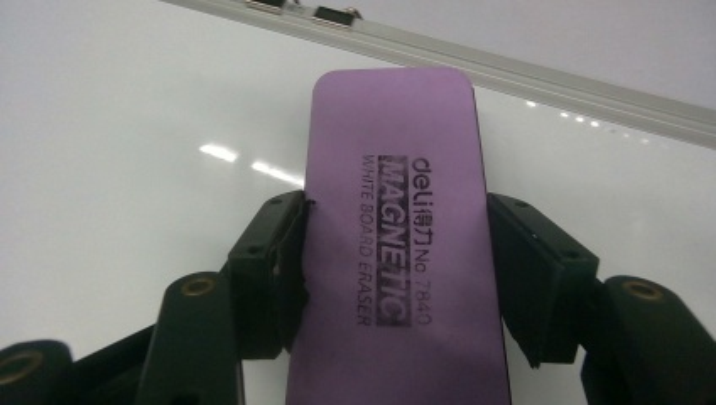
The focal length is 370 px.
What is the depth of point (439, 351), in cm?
7.5
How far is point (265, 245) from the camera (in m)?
0.069
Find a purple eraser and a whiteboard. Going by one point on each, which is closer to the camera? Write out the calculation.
Purple eraser: pixel (399, 343), depth ≈ 7.6 cm
Whiteboard: pixel (141, 80), depth ≈ 15.4 cm
Compare the depths: 7.6 < 15.4
Closer to the camera: purple eraser
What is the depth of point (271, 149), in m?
0.140
